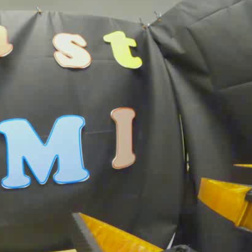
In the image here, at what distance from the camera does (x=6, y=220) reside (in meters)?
0.624

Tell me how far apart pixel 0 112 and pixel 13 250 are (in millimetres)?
722

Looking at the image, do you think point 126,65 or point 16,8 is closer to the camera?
point 126,65

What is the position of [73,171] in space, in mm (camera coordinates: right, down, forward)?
(-218, 221, 811)

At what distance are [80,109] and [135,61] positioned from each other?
1.450 ft

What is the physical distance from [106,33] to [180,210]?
3.548 feet

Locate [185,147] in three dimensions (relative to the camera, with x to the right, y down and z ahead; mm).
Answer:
(300, 104, 933)

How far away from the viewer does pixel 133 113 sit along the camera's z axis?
0.995 meters

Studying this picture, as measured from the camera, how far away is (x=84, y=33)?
956mm

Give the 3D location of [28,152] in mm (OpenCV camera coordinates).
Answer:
(-390, 125, 718)

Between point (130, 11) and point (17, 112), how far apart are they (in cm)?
213.2

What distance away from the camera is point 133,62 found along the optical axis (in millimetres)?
1022

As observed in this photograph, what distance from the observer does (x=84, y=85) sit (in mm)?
891

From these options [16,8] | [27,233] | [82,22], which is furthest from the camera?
[16,8]

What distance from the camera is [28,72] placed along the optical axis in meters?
0.769

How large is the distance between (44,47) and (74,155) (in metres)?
0.595

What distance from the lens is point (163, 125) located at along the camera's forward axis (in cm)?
94.4

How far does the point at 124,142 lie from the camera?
0.948 meters

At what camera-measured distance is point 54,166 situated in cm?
77.5

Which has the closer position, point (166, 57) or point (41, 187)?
point (41, 187)

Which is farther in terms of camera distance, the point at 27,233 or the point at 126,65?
the point at 126,65

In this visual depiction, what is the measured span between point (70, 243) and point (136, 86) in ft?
3.035

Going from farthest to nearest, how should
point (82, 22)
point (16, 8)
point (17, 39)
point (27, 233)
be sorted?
1. point (16, 8)
2. point (82, 22)
3. point (17, 39)
4. point (27, 233)
